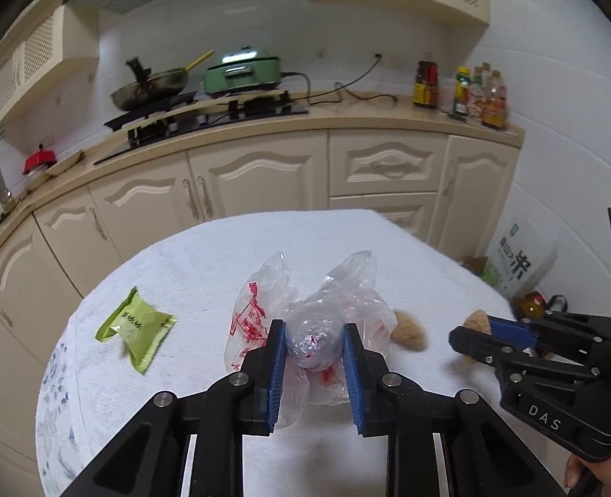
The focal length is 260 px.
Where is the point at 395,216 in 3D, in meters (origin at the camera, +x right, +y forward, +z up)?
(0.318, 0.885, 0.117)

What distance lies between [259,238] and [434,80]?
3.682 feet

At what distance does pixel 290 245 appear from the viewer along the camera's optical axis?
31.0cm

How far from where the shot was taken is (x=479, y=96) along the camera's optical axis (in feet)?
2.335

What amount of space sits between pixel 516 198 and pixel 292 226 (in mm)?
1020

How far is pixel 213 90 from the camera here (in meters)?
0.673

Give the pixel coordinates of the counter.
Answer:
(353, 111)

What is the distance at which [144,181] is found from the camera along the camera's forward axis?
2.284ft

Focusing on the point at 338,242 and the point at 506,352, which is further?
the point at 338,242

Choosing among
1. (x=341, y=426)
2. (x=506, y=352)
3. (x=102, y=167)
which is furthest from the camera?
(x=102, y=167)

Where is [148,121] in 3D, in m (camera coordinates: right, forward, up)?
(-0.525, 0.682, 0.431)

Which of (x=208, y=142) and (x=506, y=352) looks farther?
(x=208, y=142)

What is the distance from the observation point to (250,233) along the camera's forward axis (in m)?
0.336

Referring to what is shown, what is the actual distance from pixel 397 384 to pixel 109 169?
3.052 ft

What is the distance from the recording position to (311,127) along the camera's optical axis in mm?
672

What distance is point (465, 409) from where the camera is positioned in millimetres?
56

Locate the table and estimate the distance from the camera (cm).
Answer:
(212, 265), 28.6 cm

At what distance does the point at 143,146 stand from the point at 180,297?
686 mm

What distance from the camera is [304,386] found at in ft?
0.403
